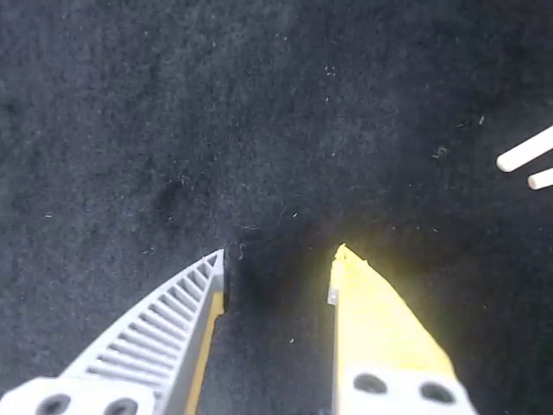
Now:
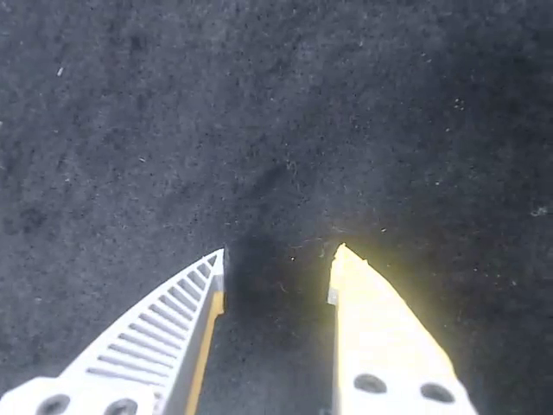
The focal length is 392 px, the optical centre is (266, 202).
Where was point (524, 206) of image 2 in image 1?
[427, 150]
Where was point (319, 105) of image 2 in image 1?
[199, 114]
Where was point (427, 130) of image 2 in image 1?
[308, 106]
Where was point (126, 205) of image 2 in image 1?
[49, 262]
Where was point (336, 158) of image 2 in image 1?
[230, 159]
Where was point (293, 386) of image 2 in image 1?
[256, 390]
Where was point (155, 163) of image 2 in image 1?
[64, 215]
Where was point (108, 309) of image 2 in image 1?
[61, 364]
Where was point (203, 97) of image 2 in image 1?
[88, 139]
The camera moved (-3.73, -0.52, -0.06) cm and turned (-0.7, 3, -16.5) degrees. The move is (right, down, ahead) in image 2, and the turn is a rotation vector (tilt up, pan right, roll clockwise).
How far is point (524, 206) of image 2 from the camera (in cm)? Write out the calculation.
In image 1: (427, 150)
Lens distortion: small
Corrected for the turn = (427, 150) rotated by (0.7, -3, 16.5) degrees = (412, 190)
Shift in x = 412 - 524 = -112 px
Pixels from centre = 412 - 266 = 146 px
Depth = (focal length · move right - pixels from centre · move ahead) / shift = (392 · (-3.73) - 146 · (-0.06)) / (-112) = (-1462.16 - (-8.76)) / (-112) = -1453.4 / (-112) = 13.0 cm
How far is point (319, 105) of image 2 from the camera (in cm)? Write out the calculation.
In image 1: (199, 114)
Lens distortion: small
Corrected for the turn = (199, 114) rotated by (0.7, -3, 16.5) degrees = (207, 90)
Shift in x = 207 - 319 = -112 px
Pixels from centre = 207 - 266 = -59 px
Depth = (focal length · move right - pixels from centre · move ahead) / shift = (392 · (-3.73) - (-59) · (-0.06)) / (-112) = (-1462.16 - 3.54) / (-112) = -1465.7 / (-112) = 13.1 cm
